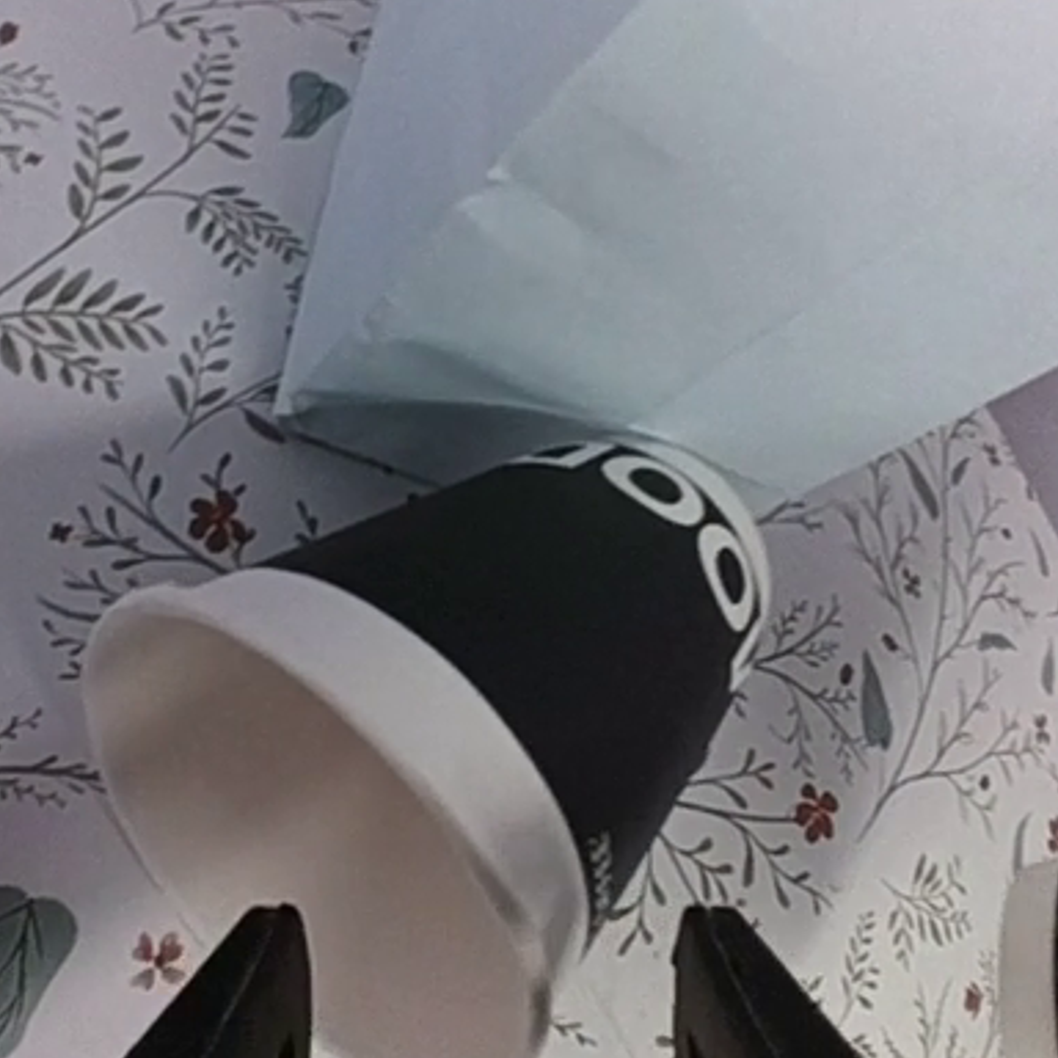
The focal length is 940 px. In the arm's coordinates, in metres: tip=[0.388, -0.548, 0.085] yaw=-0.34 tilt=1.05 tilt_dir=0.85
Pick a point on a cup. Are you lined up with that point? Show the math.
Cup: at (422, 728)
Where the gripper would land if it went straight down: (493, 949)
Offset right in the image: about -0.011 m
Offset up in the image: about 0.024 m
Image right, in the arm's axes = (cos(yaw), sin(yaw)) = (cos(-0.34), sin(-0.34)) = (0.943, -0.333)
Image up, in the arm's axes = (-sin(yaw), cos(yaw)) = (0.333, 0.943)
Move = offset right * image right + offset up * image up = -0.011 * (0.943, -0.333) + 0.024 * (0.333, 0.943) = (-0.002, 0.026) m
Target = tip + move = (0.388, -0.548) + (-0.002, 0.026) = (0.386, -0.522) m
Distance to move = sqrt((-0.002)^2 + 0.026^2) = 0.026 m
Lined up (within 0.02 m)? 0.026 >= 0.02, so no
